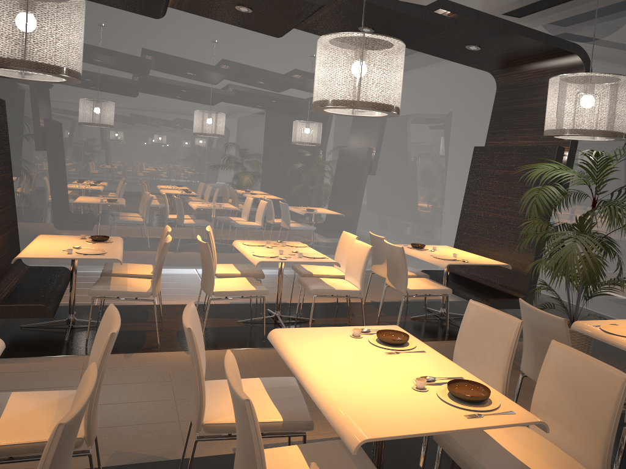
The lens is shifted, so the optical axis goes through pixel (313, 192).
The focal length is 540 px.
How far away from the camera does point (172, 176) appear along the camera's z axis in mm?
7164

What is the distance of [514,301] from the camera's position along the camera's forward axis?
543cm

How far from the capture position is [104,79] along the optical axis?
6.81 metres

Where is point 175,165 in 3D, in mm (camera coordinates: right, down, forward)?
(-1821, -348, 7170)

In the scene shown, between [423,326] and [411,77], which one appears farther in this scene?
[411,77]

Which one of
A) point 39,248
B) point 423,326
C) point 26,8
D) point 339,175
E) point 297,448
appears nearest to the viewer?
point 297,448

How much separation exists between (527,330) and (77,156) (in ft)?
18.5

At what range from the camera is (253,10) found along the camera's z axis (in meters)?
5.04

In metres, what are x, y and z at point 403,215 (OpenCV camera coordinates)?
(1.39, 0.36, 8.32)

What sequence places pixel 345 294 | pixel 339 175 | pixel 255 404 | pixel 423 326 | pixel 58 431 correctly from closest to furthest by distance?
pixel 58 431 < pixel 255 404 < pixel 345 294 < pixel 423 326 < pixel 339 175

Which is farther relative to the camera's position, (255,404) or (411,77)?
(411,77)

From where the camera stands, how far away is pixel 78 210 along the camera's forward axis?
6.83 m

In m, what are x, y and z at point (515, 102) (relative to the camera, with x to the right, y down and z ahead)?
(2.41, -1.07, 6.44)

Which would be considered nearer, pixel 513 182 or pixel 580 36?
pixel 513 182

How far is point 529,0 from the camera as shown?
6982 millimetres

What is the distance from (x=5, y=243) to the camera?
466 centimetres

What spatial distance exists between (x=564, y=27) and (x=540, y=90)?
183cm

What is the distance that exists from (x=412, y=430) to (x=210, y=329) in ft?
11.3

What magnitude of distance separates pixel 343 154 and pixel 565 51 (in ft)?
11.0

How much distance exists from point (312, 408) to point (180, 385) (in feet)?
3.06

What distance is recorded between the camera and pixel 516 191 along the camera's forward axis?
5.91 metres

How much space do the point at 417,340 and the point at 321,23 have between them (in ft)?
12.3

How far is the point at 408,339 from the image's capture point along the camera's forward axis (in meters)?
2.72
